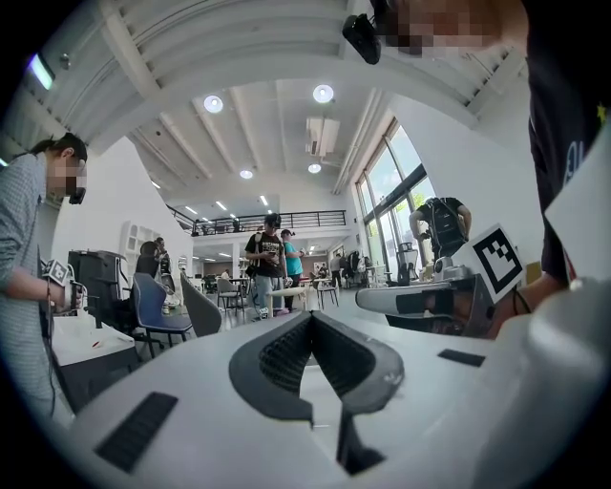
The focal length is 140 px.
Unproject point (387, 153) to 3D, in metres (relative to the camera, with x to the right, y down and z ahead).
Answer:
(2.363, -2.618, 3.587)

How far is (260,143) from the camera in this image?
4987mm

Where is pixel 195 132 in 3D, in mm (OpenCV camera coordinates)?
(-4105, -3980, 3695)

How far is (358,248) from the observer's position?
5498mm

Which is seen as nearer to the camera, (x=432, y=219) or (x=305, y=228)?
(x=432, y=219)

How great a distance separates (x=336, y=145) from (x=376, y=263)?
4.571 meters

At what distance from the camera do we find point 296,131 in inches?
176.56

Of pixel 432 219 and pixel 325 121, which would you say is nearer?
pixel 432 219

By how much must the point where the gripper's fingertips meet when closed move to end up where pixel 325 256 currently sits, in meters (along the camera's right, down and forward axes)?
(0.831, 0.691, 6.778)

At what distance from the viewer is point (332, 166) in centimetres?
593.4

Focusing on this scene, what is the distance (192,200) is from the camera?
5695 millimetres

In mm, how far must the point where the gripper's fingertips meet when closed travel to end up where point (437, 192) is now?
2995

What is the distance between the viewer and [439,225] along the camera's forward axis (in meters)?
1.036

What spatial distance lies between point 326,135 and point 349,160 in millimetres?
1281

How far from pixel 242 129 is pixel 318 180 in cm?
394.5

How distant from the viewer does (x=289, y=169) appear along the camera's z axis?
6.461m

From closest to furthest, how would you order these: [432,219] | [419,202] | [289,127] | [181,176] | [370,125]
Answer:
[432,219]
[419,202]
[370,125]
[289,127]
[181,176]

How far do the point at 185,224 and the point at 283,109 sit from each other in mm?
6084

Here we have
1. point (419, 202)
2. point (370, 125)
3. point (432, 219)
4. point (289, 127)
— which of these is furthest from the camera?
point (289, 127)

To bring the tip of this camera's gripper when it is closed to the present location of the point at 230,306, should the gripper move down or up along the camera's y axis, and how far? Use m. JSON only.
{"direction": "down", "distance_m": 1.501}

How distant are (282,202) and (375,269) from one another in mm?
4832

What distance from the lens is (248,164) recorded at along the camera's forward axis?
5.997 m

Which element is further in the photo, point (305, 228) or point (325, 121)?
point (305, 228)

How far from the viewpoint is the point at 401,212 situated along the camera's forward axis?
3.446 meters

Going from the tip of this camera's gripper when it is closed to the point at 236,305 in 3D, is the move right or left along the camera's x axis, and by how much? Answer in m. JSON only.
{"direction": "left", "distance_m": 1.571}

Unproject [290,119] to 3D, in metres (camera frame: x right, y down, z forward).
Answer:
(-0.574, -4.101, 4.009)

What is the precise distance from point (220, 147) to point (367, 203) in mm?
6217
